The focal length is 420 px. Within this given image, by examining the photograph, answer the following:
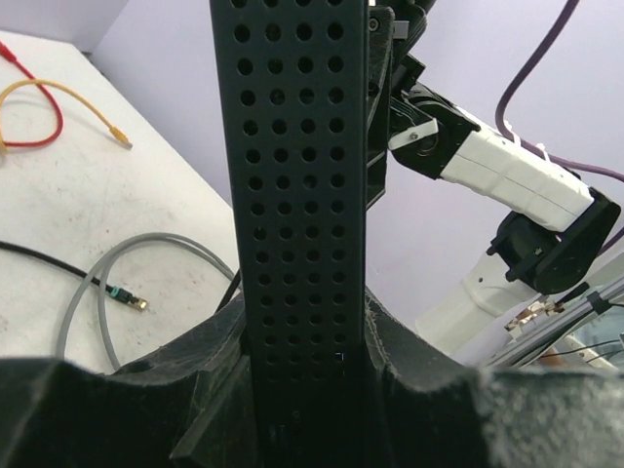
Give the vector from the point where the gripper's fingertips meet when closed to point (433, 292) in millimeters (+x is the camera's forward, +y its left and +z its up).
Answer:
(719, -253, -104)

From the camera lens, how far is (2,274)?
40.0 centimetres

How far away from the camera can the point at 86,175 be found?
582mm

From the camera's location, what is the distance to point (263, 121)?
0.245ft

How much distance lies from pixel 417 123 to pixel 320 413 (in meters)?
0.30

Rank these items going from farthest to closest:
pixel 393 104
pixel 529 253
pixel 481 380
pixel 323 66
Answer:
pixel 529 253 → pixel 393 104 → pixel 323 66 → pixel 481 380

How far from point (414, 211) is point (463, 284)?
311 mm

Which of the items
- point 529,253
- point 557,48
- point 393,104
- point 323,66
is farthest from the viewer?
point 557,48

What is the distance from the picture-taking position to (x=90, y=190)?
567 millimetres

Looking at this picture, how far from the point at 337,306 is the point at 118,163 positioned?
25.81 inches

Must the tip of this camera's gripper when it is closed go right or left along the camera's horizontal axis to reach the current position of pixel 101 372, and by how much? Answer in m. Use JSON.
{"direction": "left", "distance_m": 0.017}

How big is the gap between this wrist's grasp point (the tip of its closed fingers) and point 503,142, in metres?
0.30

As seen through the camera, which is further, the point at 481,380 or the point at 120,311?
the point at 120,311

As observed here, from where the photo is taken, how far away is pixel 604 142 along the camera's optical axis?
0.79m

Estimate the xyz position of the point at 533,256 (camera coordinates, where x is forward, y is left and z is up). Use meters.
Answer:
(0.464, -0.250, -0.026)

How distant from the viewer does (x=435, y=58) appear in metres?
0.78

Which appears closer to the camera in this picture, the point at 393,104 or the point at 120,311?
the point at 393,104

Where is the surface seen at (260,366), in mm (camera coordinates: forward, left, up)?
(74, 9, -23)

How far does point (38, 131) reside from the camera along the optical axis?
570 mm

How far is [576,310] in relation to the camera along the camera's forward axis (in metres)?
0.79

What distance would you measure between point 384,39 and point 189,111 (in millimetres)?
723

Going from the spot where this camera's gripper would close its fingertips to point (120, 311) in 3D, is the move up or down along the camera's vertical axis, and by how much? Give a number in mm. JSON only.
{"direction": "down", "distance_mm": 67}

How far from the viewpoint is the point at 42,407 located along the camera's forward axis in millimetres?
33

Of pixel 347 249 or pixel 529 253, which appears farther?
pixel 529 253

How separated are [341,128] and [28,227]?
1.602 feet

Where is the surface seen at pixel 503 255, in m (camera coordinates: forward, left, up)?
(0.501, -0.232, -0.026)

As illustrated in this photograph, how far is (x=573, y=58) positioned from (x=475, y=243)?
382 millimetres
